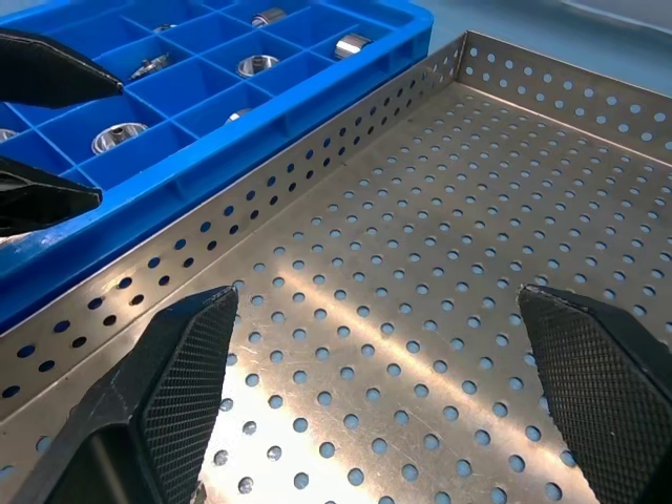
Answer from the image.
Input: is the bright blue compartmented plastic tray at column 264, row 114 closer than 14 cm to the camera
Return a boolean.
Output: False
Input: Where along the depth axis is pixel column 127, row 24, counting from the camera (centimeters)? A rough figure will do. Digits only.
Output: 36
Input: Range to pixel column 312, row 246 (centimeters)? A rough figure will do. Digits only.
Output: 25
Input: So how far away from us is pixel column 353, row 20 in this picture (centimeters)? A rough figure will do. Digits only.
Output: 35
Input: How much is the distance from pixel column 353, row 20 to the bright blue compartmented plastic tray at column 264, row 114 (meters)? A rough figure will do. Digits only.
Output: 0.17
